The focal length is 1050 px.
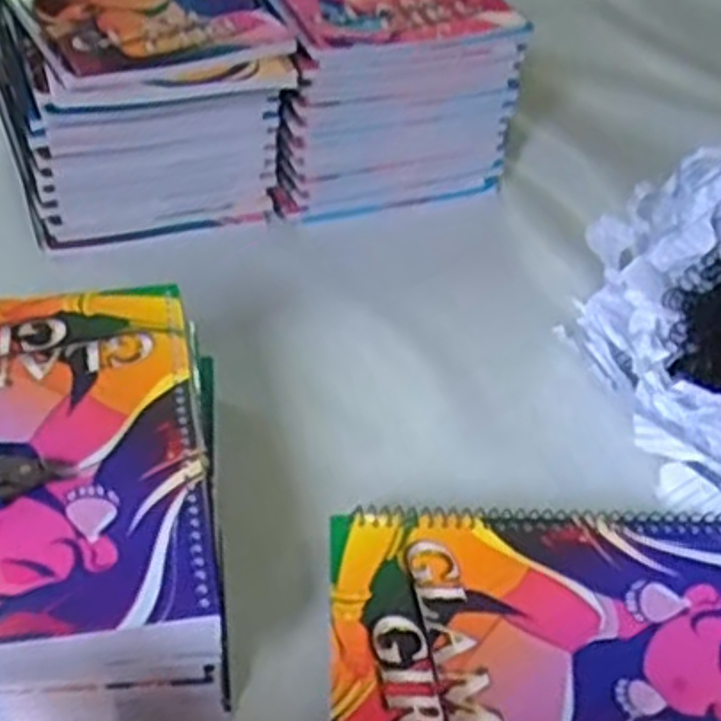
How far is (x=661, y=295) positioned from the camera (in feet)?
1.90

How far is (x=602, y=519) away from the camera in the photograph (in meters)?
0.49

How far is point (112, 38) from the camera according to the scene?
643 millimetres

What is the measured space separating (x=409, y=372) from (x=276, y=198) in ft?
0.57

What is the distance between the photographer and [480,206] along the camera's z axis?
2.420 ft

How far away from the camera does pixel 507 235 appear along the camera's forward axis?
712mm

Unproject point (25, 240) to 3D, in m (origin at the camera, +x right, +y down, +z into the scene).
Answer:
(-0.219, -0.078, 0.676)

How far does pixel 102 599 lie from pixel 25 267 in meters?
0.34

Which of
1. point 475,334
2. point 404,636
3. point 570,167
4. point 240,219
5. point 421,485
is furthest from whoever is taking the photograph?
point 570,167

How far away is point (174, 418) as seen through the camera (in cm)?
45.0

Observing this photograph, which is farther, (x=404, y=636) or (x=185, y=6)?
(x=185, y=6)

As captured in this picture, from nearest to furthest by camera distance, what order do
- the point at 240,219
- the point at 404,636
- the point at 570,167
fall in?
1. the point at 404,636
2. the point at 240,219
3. the point at 570,167

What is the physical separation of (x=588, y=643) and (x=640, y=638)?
22 millimetres

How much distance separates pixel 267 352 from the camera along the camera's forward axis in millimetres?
606

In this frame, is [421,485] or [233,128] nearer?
[421,485]

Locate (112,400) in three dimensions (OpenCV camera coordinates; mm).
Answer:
(-110, 18, 459)

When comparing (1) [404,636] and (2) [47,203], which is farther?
(2) [47,203]

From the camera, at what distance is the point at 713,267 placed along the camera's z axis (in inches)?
23.09

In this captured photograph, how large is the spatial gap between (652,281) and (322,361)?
0.19m

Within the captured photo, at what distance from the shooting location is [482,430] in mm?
574

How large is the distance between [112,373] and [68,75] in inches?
8.78

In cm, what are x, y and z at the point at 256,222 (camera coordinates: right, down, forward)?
(-7.0, -9.3, 70.5)

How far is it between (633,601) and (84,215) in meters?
0.41
